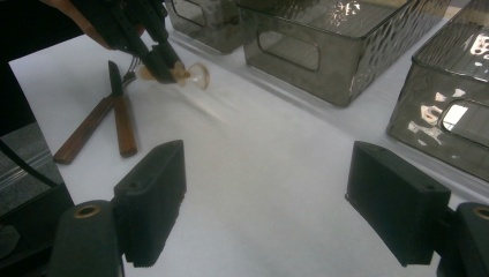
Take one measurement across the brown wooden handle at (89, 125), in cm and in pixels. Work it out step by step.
True size ≈ 9.4 cm
Endpoints: (58, 163), (112, 100)
Apparent size = sqrt((112 - 58)^2 + (163 - 100)^2) = 83 px
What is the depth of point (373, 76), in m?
0.26
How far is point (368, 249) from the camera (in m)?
0.17
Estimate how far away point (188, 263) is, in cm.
17.4
